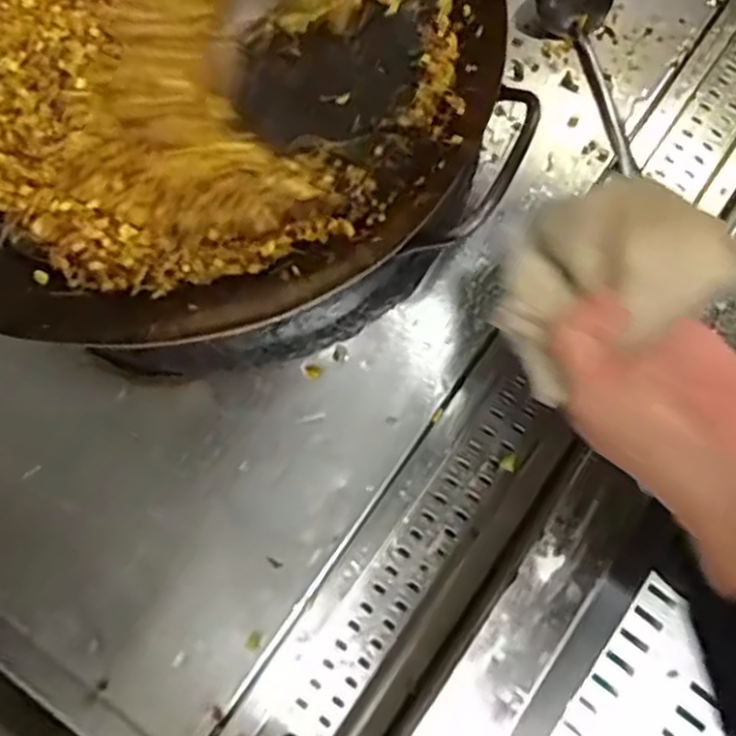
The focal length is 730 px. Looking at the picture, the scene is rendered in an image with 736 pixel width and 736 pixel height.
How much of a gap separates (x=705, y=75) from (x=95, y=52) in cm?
47.6

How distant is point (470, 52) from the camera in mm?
423

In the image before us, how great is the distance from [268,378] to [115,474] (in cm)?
12.7

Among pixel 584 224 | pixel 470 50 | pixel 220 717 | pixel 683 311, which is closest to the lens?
pixel 683 311

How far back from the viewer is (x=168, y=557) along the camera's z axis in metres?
0.555

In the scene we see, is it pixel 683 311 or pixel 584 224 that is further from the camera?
pixel 584 224

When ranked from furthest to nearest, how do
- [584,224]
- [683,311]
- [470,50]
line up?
1. [470,50]
2. [584,224]
3. [683,311]

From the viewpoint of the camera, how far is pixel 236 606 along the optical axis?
1.817ft

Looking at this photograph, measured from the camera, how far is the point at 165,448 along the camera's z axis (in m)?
0.569

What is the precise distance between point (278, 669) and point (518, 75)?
480mm

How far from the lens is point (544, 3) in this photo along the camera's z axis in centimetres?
53.5

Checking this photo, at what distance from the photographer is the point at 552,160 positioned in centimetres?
56.1

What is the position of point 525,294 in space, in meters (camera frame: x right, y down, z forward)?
(0.076, -0.035, 0.344)

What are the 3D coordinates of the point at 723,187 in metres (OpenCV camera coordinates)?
(0.299, -0.150, 0.575)

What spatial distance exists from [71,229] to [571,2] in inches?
16.23

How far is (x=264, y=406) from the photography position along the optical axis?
56.6 centimetres

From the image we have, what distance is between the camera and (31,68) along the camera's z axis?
45.9 centimetres

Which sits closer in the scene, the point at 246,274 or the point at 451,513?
the point at 246,274

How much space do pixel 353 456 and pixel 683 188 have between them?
34.6 centimetres

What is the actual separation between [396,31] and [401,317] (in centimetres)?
20.6

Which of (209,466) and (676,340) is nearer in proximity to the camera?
(676,340)

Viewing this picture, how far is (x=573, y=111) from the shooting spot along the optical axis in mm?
563

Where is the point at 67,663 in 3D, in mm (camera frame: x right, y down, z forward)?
(-201, 196, 563)
